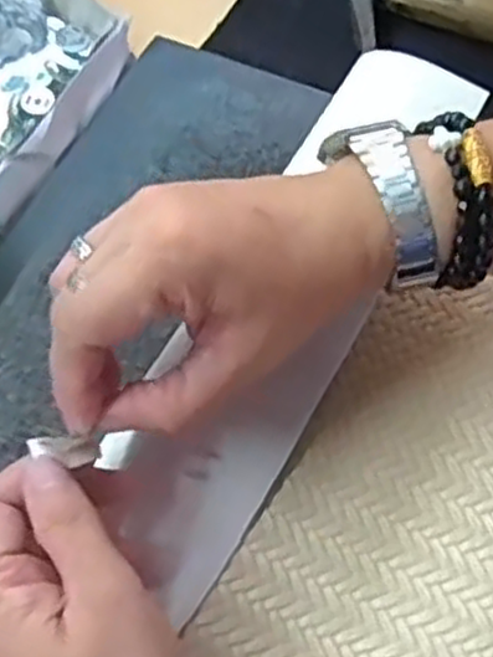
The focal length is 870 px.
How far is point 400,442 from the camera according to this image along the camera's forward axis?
1.163 feet

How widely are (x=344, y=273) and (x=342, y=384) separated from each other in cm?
8.3

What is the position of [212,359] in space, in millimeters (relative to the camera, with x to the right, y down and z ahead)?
(-11, 11, 297)

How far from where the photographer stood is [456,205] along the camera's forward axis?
0.299 m

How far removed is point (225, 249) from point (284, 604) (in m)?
0.142

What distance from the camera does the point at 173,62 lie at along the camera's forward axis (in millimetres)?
464

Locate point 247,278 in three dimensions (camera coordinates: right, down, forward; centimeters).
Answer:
(0.1, -1.6, 28.2)

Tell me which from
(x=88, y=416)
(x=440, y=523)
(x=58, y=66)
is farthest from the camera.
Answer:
(x=58, y=66)

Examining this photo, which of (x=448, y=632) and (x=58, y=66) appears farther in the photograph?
(x=58, y=66)

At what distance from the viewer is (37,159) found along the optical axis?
43.3cm

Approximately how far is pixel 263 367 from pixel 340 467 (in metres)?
0.073

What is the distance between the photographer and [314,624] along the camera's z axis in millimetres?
325

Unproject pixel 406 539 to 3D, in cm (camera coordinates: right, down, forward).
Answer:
(6.3, 8.3, 33.5)

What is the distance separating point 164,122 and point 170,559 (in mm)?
222

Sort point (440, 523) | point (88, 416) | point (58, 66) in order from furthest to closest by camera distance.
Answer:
1. point (58, 66)
2. point (440, 523)
3. point (88, 416)

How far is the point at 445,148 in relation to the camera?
30.5 centimetres

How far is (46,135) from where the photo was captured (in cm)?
43.6

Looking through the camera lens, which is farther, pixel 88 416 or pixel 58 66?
pixel 58 66

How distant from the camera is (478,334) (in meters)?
0.370

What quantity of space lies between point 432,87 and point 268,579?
0.702 ft

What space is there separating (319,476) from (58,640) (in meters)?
0.125

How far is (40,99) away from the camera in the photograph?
45.7cm
